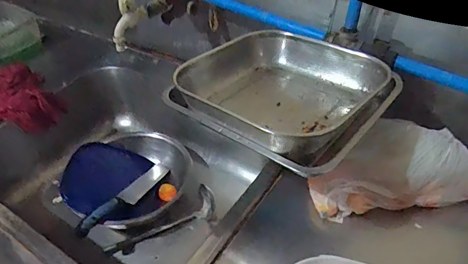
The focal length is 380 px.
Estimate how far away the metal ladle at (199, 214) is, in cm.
81.5
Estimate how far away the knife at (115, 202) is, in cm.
84.0
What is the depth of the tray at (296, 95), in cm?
60.6
